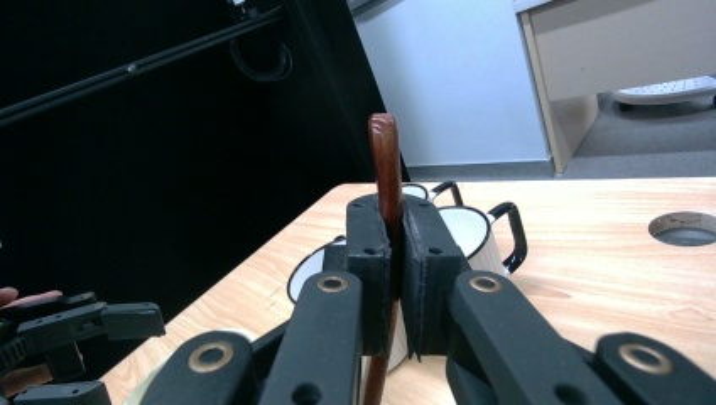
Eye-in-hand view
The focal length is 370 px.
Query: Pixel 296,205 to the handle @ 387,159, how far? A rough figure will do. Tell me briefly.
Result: It's about 1637 mm.
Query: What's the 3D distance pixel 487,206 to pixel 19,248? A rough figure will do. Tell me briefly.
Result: That's roughly 1247 mm.
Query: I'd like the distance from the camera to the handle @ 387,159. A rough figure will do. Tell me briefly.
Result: Looks like 95 mm.
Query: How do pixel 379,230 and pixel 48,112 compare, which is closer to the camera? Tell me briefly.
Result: Pixel 379,230 is nearer the lens.
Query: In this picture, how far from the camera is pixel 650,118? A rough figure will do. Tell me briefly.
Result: 1564 mm.
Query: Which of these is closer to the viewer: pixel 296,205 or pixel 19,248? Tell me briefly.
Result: I'd say pixel 19,248.
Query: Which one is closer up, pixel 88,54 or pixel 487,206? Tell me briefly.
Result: It's pixel 487,206.
